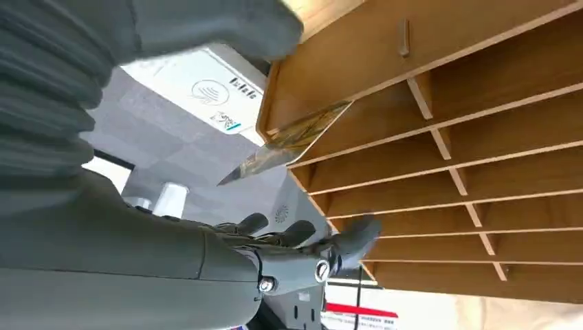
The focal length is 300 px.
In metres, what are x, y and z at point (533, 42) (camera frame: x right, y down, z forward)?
(0.094, -0.049, 0.115)

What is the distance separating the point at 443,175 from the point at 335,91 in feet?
0.25

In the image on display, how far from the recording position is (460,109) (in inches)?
4.76

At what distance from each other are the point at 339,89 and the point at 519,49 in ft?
0.24

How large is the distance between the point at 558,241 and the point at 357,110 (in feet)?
0.40

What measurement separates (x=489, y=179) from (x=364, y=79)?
0.258 ft

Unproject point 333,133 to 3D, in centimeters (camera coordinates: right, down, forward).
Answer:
(2.3, -1.9, 16.5)

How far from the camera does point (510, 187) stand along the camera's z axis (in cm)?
13.5

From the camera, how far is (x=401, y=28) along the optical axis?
0.421ft

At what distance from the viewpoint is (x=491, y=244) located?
16.2 cm

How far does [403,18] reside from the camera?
13.2 centimetres

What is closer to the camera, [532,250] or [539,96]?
[539,96]

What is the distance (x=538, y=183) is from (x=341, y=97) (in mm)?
94

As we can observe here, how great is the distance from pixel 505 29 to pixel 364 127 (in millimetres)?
69

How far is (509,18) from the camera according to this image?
9.6 centimetres

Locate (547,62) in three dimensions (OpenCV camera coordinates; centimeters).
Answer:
(9.2, -3.8, 10.7)

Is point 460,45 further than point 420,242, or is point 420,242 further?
point 420,242

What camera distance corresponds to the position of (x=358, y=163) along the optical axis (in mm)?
174

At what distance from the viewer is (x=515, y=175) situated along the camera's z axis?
136 millimetres

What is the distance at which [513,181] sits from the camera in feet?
0.44

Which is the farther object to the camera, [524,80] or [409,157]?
[409,157]
